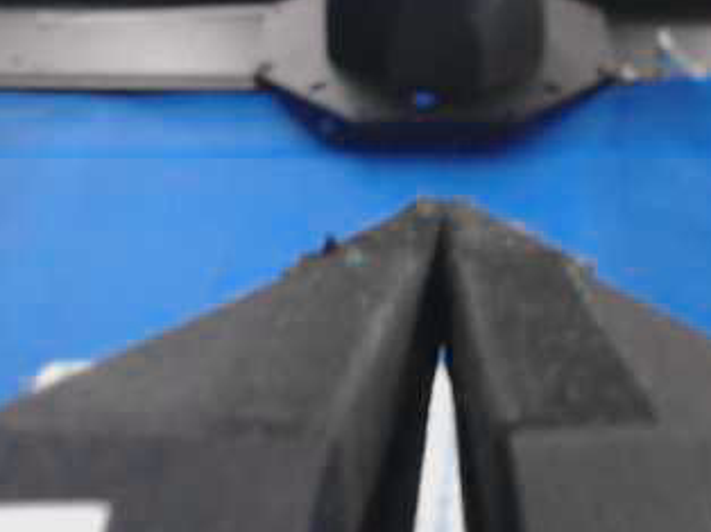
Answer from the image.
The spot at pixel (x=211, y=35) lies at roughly 34.1 in from the camera.
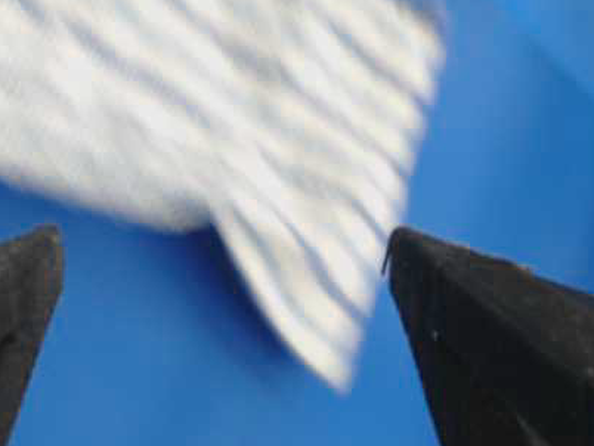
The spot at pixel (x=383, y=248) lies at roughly 12.2 in from the camera.
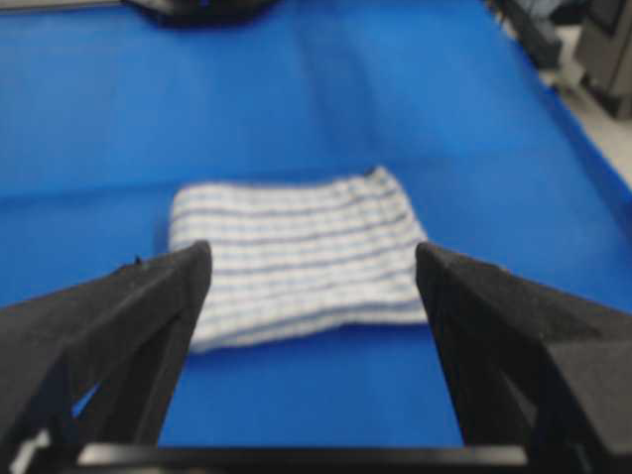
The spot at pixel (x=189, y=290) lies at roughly 5.8 in from the camera.
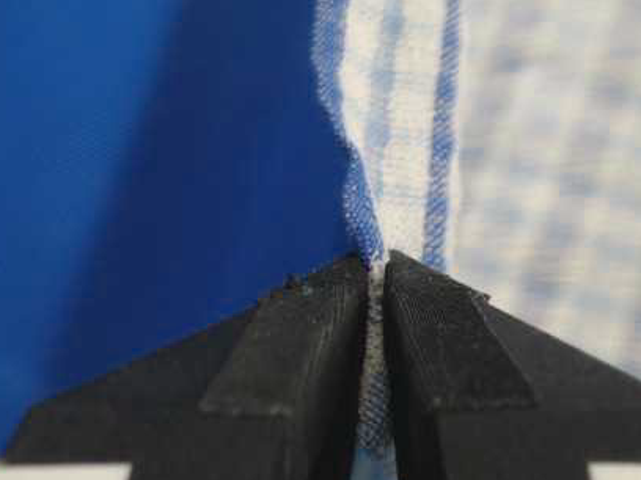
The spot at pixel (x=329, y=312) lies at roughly 4.7 in from the camera.
